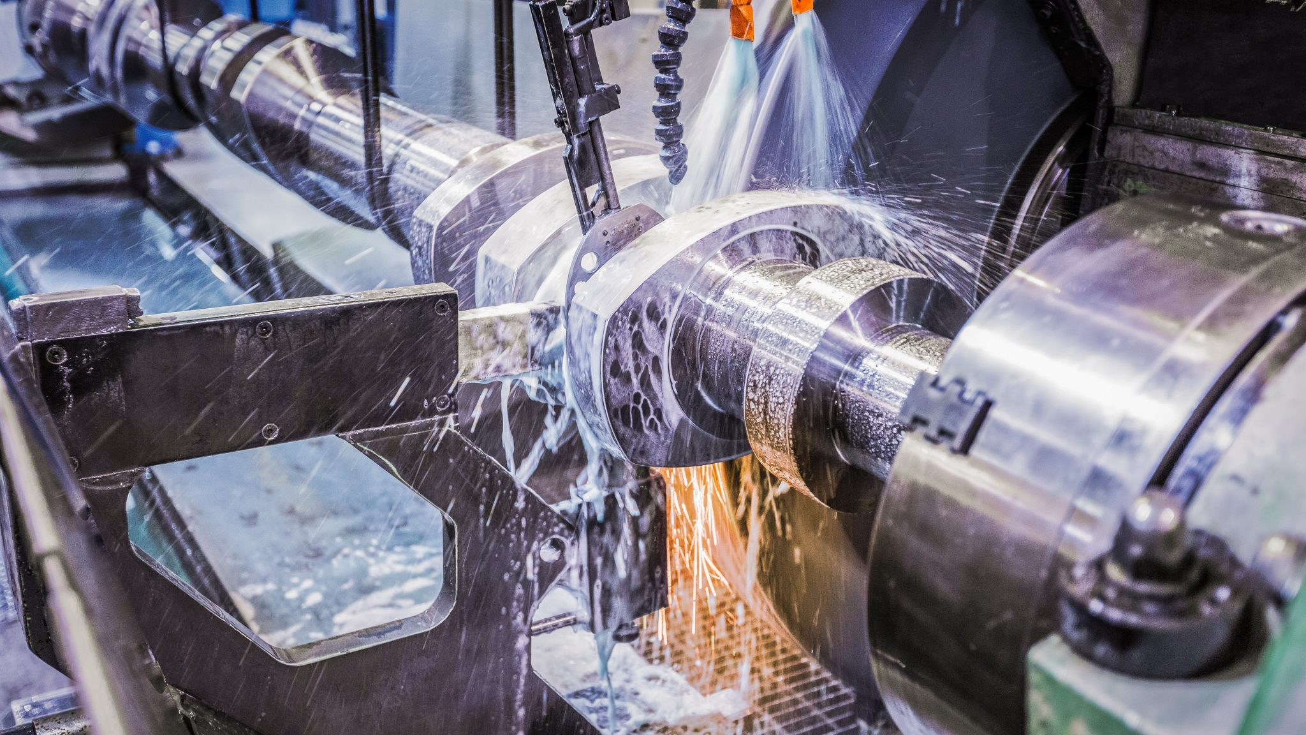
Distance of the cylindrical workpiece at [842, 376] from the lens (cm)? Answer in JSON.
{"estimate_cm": 107.4}
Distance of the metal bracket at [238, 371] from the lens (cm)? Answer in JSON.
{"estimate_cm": 110.0}
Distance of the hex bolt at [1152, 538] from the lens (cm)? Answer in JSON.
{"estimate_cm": 68.9}
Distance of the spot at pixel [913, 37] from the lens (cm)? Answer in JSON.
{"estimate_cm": 148.0}
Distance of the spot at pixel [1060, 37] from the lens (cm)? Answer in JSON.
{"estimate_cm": 154.0}
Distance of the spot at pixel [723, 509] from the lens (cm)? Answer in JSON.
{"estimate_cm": 148.6}
